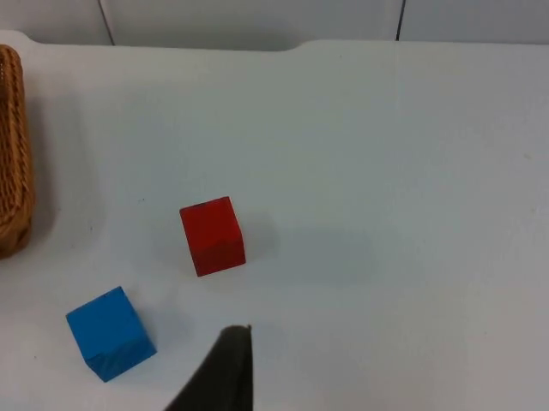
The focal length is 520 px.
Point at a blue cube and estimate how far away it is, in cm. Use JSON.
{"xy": [110, 332], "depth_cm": 41.9}
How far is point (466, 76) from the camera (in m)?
0.65
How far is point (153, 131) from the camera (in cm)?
61.6
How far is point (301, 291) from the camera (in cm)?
48.7
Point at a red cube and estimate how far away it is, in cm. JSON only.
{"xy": [212, 235], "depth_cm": 46.9}
